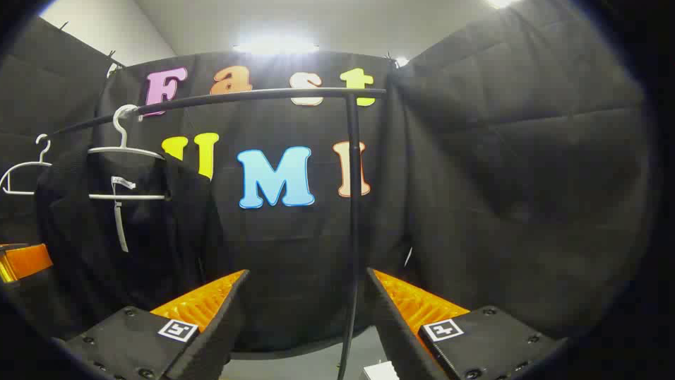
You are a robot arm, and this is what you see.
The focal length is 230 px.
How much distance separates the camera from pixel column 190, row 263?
14.6 in or so.
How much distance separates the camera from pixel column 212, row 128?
34.9 in or so.
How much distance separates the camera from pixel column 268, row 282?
37.9 in or so.
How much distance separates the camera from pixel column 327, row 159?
40.6 in or so.
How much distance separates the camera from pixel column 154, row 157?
13.5 in or so.
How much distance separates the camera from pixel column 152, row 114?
30.8 in or so.
